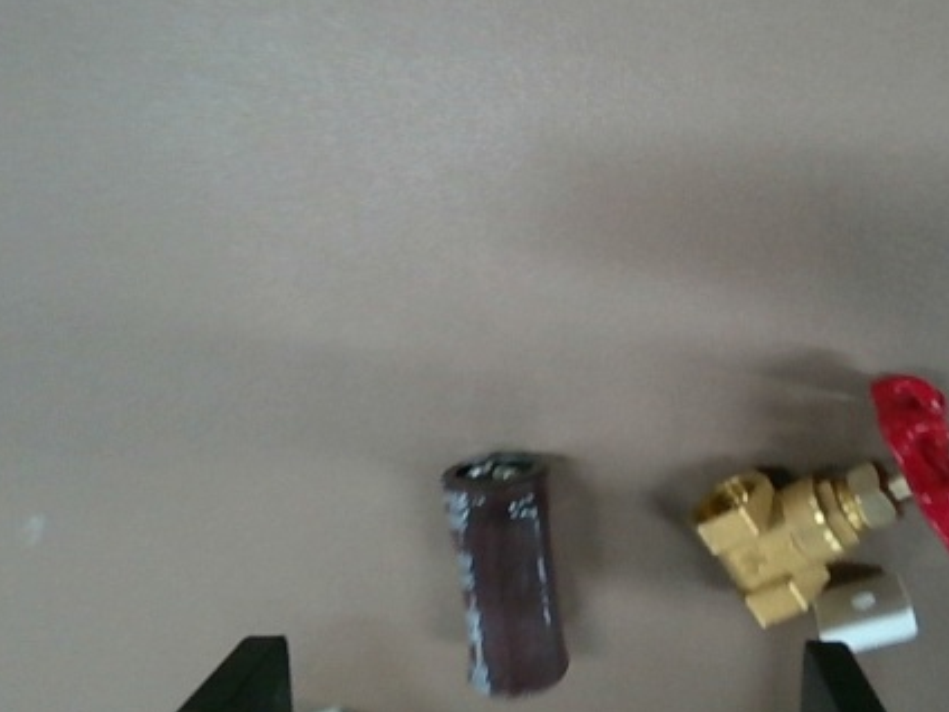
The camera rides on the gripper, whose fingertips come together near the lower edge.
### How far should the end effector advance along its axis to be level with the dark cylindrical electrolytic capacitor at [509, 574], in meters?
0.065 m

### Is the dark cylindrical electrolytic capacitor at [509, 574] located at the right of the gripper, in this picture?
nope

